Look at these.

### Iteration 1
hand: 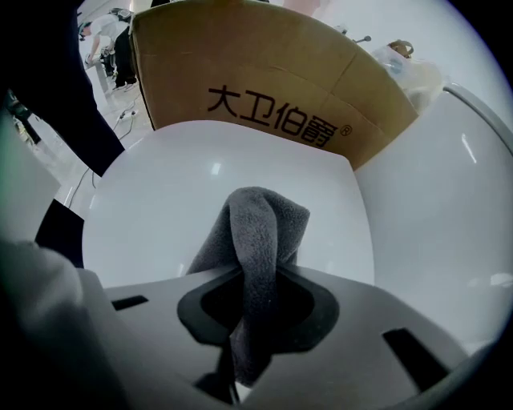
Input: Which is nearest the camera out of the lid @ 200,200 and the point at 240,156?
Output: The lid @ 200,200.
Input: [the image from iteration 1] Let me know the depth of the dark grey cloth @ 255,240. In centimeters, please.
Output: 9.3 cm.

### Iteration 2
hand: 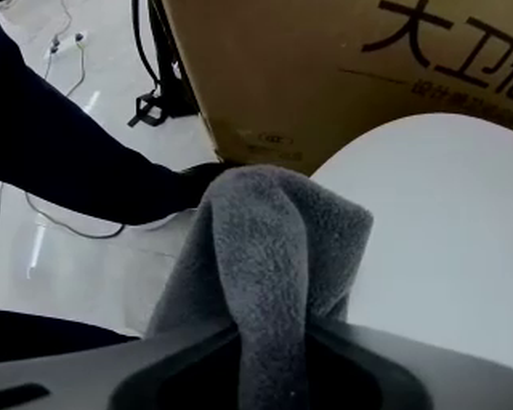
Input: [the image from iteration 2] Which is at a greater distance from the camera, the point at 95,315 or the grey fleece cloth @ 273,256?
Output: The point at 95,315.
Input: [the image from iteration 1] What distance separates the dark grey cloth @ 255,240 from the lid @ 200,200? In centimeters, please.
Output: 8.9 cm.

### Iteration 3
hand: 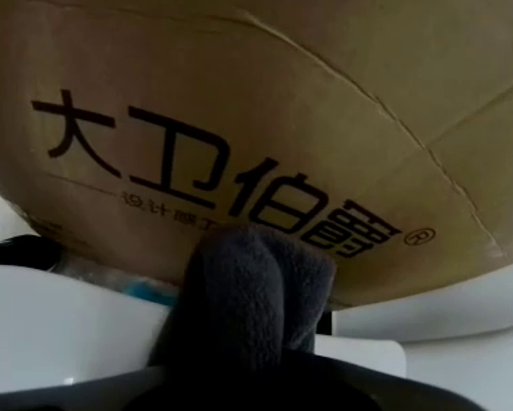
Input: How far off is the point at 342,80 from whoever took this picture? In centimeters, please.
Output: 9.5 cm.
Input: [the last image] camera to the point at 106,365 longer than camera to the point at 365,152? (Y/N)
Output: N.
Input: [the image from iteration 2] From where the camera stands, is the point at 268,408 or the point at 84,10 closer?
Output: The point at 268,408.
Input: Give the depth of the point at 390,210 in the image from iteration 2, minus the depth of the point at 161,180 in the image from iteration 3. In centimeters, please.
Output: -2.8 cm.
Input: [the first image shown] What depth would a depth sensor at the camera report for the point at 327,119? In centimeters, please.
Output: 24.0 cm.
